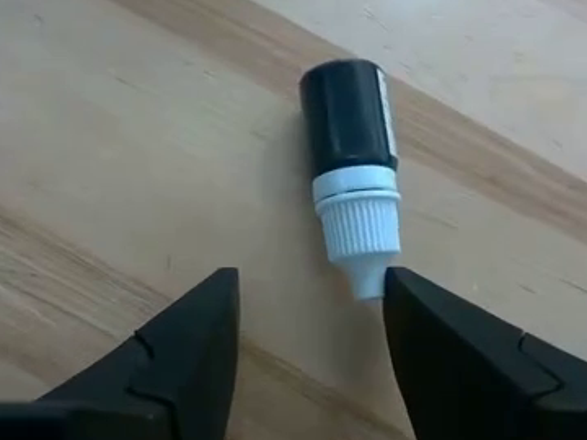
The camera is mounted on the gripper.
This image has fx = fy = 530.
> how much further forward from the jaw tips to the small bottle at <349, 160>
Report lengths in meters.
About 0.005 m, forward only.
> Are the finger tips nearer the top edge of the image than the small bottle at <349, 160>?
No.
